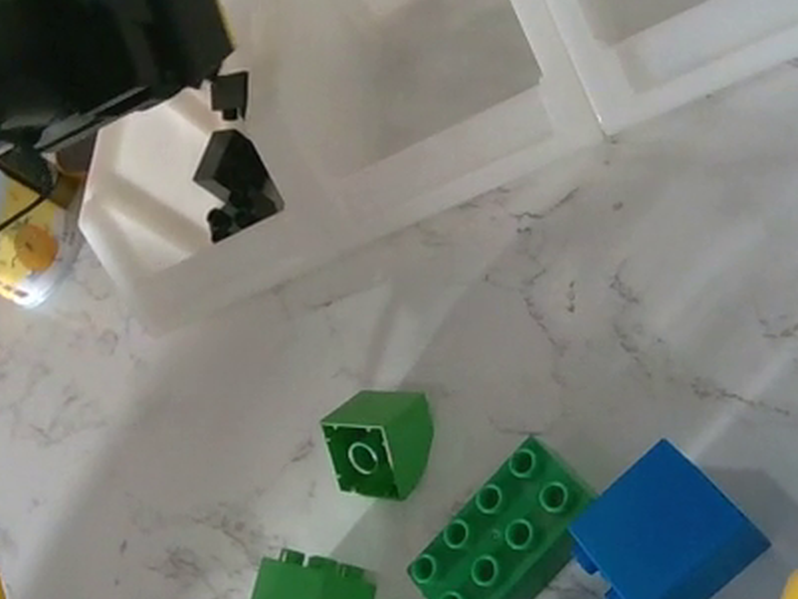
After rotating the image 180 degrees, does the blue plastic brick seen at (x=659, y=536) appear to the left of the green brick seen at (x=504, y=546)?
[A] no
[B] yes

B

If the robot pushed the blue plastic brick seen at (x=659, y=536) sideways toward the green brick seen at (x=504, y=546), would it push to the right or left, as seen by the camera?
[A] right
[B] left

B

